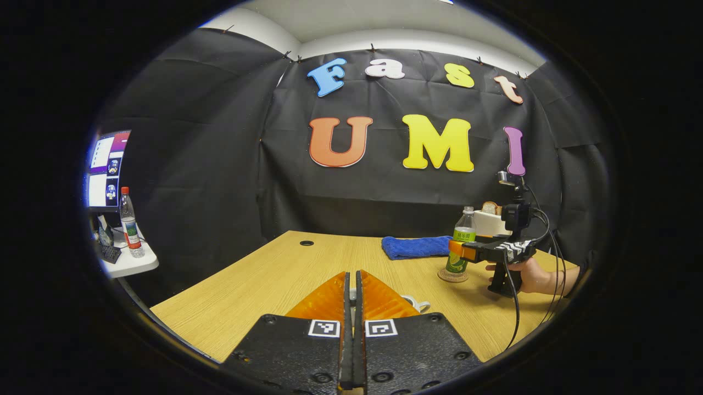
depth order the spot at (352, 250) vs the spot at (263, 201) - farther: the spot at (263, 201)
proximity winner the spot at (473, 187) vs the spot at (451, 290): the spot at (451, 290)
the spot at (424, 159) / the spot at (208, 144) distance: 95.4 centimeters
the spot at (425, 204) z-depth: 69.3 centimeters
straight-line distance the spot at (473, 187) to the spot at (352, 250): 60.3 centimeters
